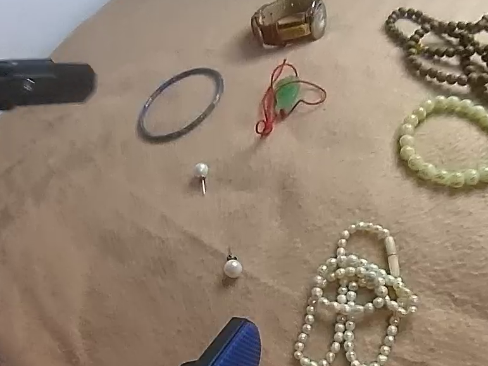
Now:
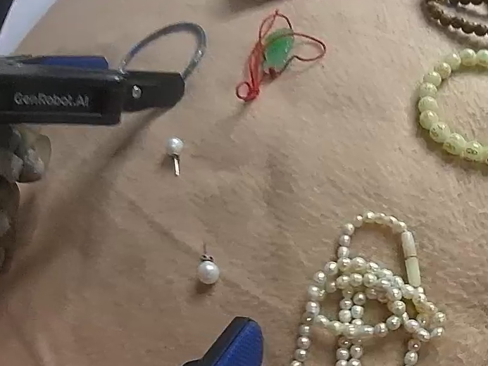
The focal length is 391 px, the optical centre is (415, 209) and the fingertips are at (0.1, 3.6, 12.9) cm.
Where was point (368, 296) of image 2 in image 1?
[359, 284]
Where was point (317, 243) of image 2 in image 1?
[320, 245]
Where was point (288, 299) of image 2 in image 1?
[297, 288]
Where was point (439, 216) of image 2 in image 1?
[414, 225]
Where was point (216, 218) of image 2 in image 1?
[237, 228]
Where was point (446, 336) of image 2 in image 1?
[419, 314]
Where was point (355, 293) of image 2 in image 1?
[349, 282]
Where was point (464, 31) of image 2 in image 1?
[438, 80]
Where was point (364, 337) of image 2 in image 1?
[356, 314]
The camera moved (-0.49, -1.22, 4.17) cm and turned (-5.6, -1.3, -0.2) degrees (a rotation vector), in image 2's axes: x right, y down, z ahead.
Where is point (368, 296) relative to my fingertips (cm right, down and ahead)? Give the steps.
In image 1: (359, 284)
Lens distortion: small
Without the rotation = (359, 284) rotated by (5.6, 1.3, 0.2) degrees = (369, 245)
Shift in y = 245 - 296 = -51 px
Pixels from centre = 245 - 209 = 36 px
Depth = (focal length × move down - pixels from centre × move ahead) / shift = (391 × (-1.22) - 36 × 4.17) / (-51) = (-477.02 - 150.12) / (-51) = -627.14 / (-51) = 12.3 cm
Right of the camera = (x - centre x) × depth / focal length = (368 - 415) × 12.3 / 391 = -1.5 cm
Down from the camera = (y - centre y) × depth / focal length = (296 - 209) × 12.3 / 391 = 2.7 cm
Offset = (right, down, depth) - fingertips = (-1.5, 2.7, 12.3) - (0.1, 3.6, 12.9) = (-1.6, -0.9, -0.6) cm
Between the fingers? yes
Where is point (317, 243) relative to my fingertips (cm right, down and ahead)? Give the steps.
In image 1: (320, 245)
Lens distortion: small
Without the rotation = (320, 245) rotated by (5.6, 1.3, 0.2) degrees = (330, 206)
Shift in y = 206 - 243 = -37 px
Pixels from centre = 206 - 209 = -3 px
Depth = (focal length × move down - pixels from centre × move ahead) / shift = (391 × (-1.22) - (-3) × 4.17) / (-37) = (-477.02 - (-12.51)) / (-37) = -464.51 / (-37) = 12.6 cm
Right of the camera = (x - centre x) × depth / focal length = (317 - 415) × 12.6 / 391 = -3.2 cm
Down from the camera = (y - centre y) × depth / focal length = (243 - 209) × 12.6 / 391 = 1.1 cm
Offset = (right, down, depth) - fingertips = (-3.2, 1.1, 12.6) - (0.1, 3.6, 12.9) = (-3.3, -2.5, -0.3) cm
Between the fingers? no
